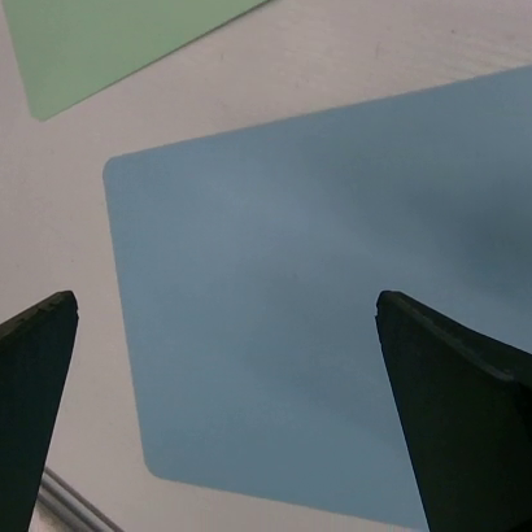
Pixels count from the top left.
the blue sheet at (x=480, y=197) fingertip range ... 14.5 cm
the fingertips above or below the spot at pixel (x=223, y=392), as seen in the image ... above
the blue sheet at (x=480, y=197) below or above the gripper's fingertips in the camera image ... above
